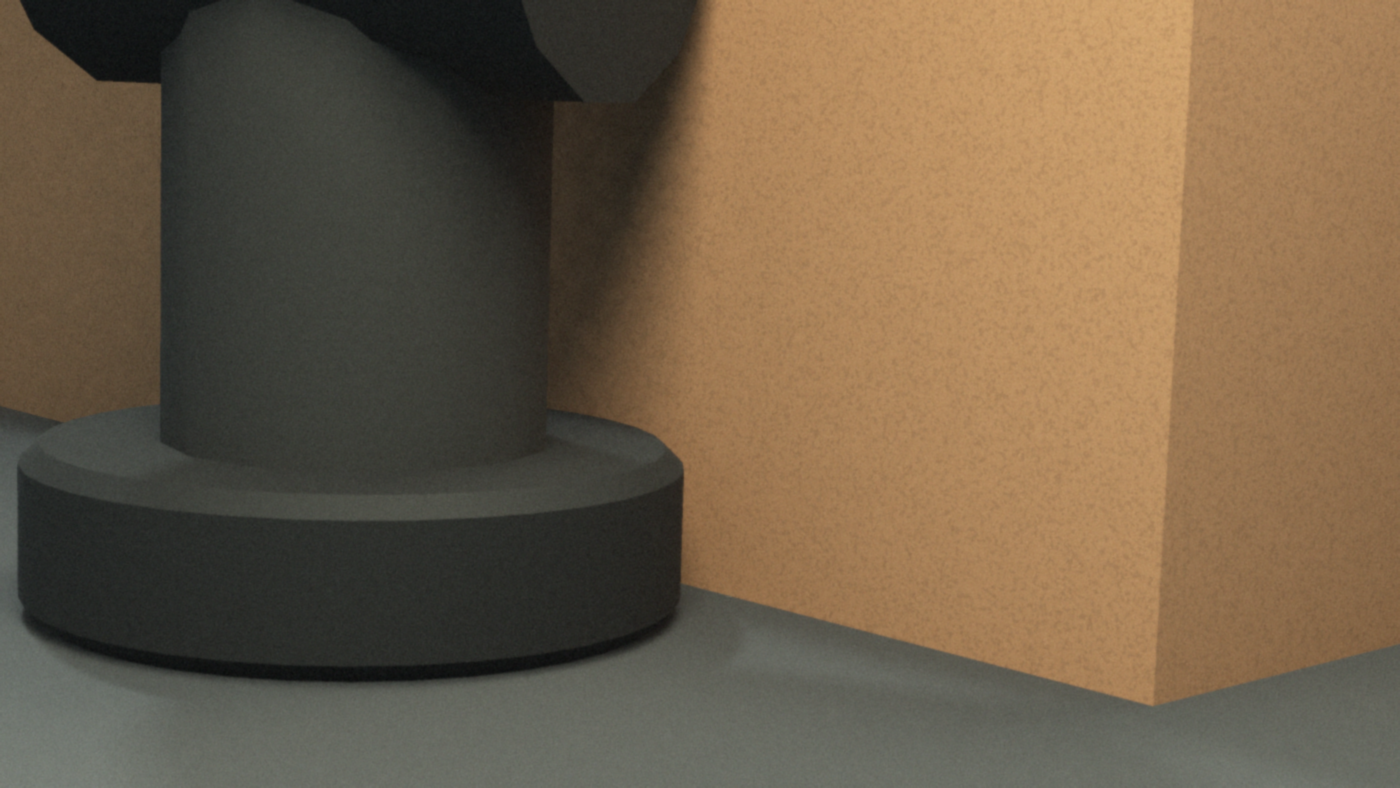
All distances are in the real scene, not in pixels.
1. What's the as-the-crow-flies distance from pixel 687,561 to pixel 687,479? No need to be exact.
18 mm.
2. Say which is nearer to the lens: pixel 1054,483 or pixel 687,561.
Pixel 1054,483.
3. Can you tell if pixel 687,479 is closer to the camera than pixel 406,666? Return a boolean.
False
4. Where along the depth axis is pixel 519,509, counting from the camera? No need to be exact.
474 mm.
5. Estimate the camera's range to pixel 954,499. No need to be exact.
504 mm.
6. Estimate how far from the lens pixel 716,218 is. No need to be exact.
548 mm.
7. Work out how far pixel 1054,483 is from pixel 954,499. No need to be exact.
26 mm.
